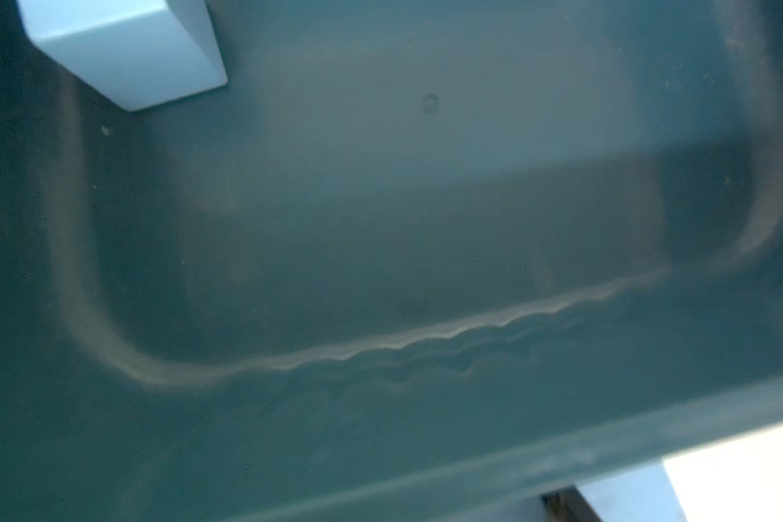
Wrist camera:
What is the full left/right, up/down, forward/back move of the jaws toward the dark teal bin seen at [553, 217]? Answer in metres. right 0.035 metres; up 0.050 metres; forward 0.047 metres
Using the camera on my hand, how far up or down is the block seen at [113, 6] from where I point? Answer in metres. up 0.100 metres
The gripper must shift which way to line up with the block seen at [113, 6], left or right? left
How far forward of the tool tip is the block seen at [113, 6], along the tool axis? Answer in metres. about 0.035 metres
